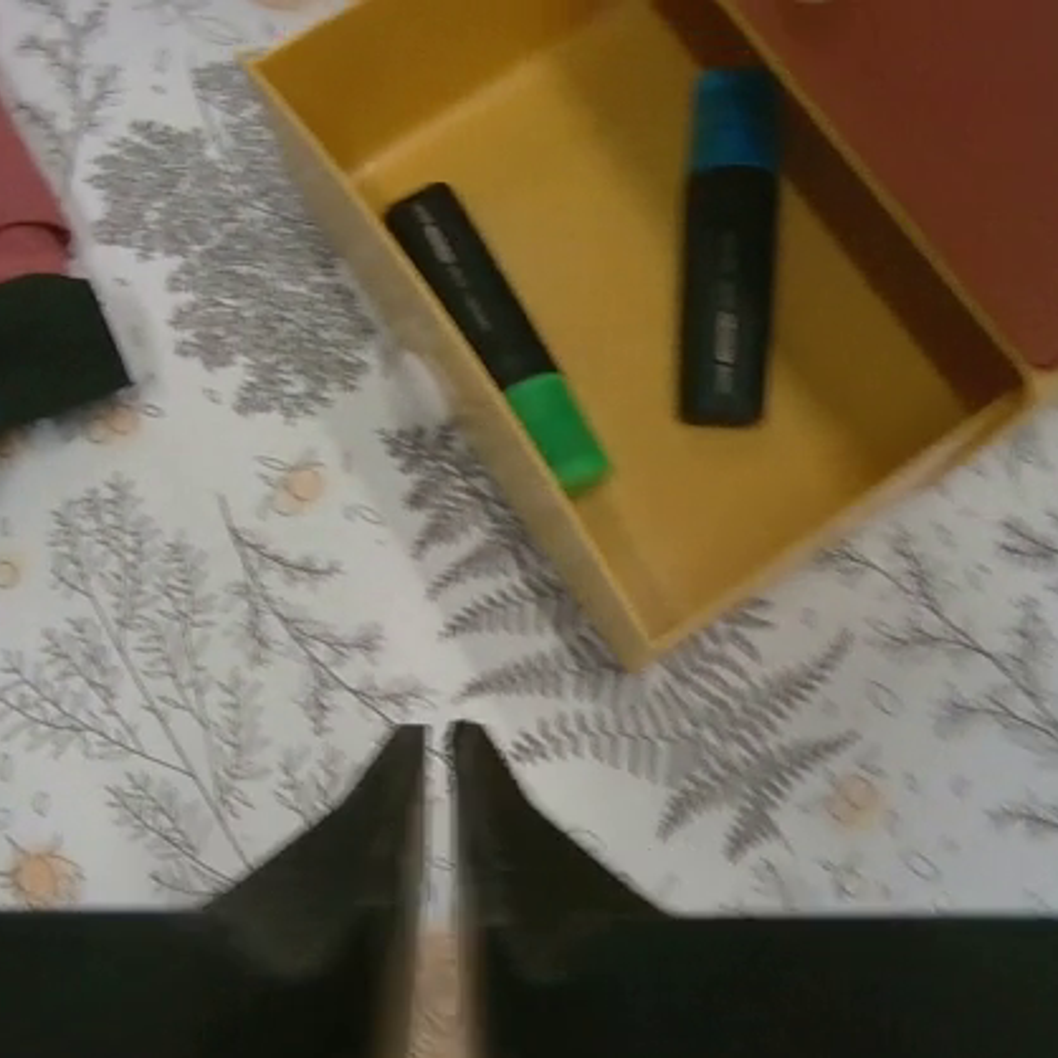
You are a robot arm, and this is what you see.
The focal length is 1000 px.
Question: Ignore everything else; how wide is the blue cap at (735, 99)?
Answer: The blue cap at (735, 99): about 2.4cm.

